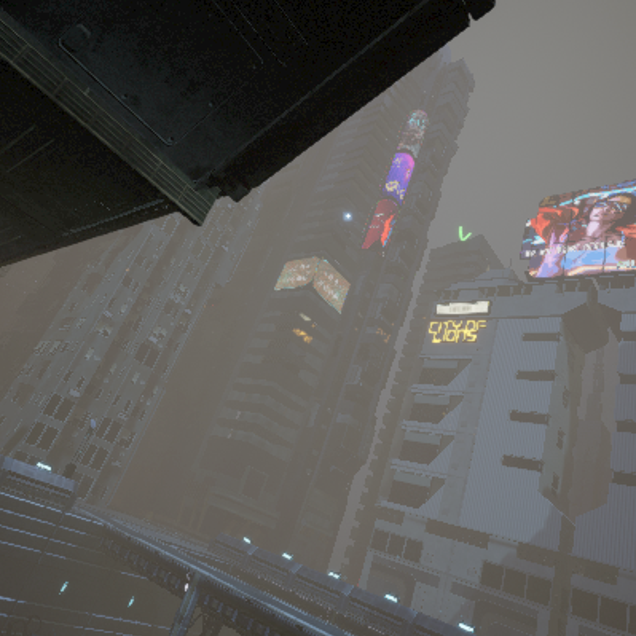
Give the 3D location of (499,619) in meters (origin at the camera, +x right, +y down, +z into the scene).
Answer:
(19.94, 32.87, 57.45)

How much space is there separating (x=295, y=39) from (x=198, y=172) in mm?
2973

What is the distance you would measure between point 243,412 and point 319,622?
1918 inches

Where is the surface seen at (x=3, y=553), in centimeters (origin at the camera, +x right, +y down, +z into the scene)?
(-2172, 1619, 3646)

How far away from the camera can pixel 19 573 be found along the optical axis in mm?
37389

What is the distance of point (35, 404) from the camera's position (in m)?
52.8

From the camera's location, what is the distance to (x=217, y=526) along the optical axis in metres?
67.9

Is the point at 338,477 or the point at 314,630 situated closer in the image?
the point at 314,630

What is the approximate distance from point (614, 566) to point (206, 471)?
5031 centimetres

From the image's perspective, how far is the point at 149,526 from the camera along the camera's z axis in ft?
183

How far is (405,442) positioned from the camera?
77.0m

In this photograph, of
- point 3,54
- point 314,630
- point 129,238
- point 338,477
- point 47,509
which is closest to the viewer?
point 3,54

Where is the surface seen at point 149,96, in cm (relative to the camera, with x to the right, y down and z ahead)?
(-282, -372, 837)

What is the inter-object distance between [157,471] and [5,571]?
38.4 m

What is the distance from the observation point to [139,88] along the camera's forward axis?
27.1ft

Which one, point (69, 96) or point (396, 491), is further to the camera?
point (396, 491)

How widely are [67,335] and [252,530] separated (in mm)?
35919

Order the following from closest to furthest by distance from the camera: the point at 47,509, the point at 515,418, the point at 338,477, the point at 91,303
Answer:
the point at 47,509, the point at 91,303, the point at 515,418, the point at 338,477

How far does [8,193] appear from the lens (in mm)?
12349

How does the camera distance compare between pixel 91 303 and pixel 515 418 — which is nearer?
pixel 91 303

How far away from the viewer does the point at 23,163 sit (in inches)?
423

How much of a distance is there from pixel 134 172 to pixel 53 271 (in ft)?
227

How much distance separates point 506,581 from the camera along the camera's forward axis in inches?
2327
